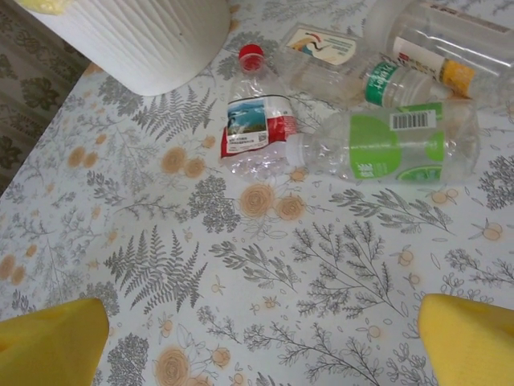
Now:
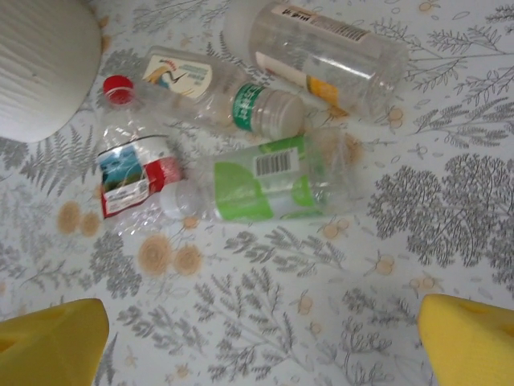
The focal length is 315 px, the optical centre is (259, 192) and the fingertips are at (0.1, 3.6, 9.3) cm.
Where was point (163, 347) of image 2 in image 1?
[253, 280]
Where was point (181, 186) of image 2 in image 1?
[306, 138]
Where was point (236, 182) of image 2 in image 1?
[371, 133]
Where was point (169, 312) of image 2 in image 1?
[264, 250]
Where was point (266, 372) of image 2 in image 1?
[357, 312]
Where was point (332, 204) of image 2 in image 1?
[449, 172]
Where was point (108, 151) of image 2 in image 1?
[239, 101]
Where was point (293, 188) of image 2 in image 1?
[428, 142]
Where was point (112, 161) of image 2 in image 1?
[241, 109]
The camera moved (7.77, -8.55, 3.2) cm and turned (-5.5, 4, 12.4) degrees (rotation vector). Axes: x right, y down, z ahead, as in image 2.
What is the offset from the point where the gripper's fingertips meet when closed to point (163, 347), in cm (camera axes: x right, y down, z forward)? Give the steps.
Match in image 1: (253, 280)
Lens distortion: small
Corrected for the turn = (253, 280) rotated by (5.5, -4, -12.4) degrees = (247, 250)
Parallax in y = 250 - 347 = -97 px
Pixels from centre = 250 - 192 = 58 px
Depth = (focal length · move down - pixels from centre · move ahead) / parallax = (315 · (-8.55) - 58 · 3.2) / (-97) = (-2693.25 - 185.6) / (-97) = -2878.85 / (-97) = 29.7 cm
Right of the camera ≈ -9.2 cm
Down from the camera ≈ 14.8 cm
From the fingertips = (right, down, depth) - fingertips = (-9.2, 14.8, 29.7) - (0.1, 3.6, 9.3) = (-9.3, 11.2, 20.4) cm
Between the fingers? no
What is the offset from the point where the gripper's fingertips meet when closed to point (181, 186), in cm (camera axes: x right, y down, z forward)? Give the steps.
Match in image 1: (306, 138)
Lens distortion: small
Corrected for the turn = (306, 138) rotated by (5.5, -4, -12.4) degrees = (269, 100)
Parallax in x = 269 - 181 = 88 px
Pixels from centre = 269 - 259 = 10 px
Depth = (focal length · move right - pixels from centre · move ahead) / parallax = (315 · 7.77 - 10 · 3.2) / 88 = (2447.55 - 32) / 88 = 2415.55 / 88 = 27.4 cm
Right of the camera = (x - centre x) · depth / focal length = (181 - 259) · 27.4 / 315 = -6.8 cm
Down from the camera = (y - centre y) · depth / focal length = (186 - 192) · 27.4 / 315 = -0.5 cm
From the fingertips = (right, down, depth) - fingertips = (-6.8, -0.5, 27.4) - (0.1, 3.6, 9.3) = (-6.9, -4.1, 18.1) cm
Between the fingers? no
